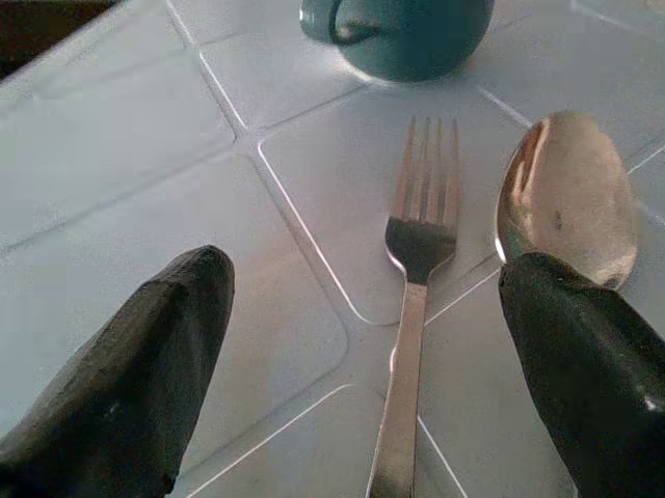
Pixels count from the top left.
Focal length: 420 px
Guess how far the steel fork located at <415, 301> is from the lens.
12.1cm
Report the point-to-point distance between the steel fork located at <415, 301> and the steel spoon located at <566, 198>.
5.4cm
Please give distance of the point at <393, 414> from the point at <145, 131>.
15.9cm
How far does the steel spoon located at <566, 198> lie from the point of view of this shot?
12.2cm
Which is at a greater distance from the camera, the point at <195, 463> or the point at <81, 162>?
The point at <81, 162>
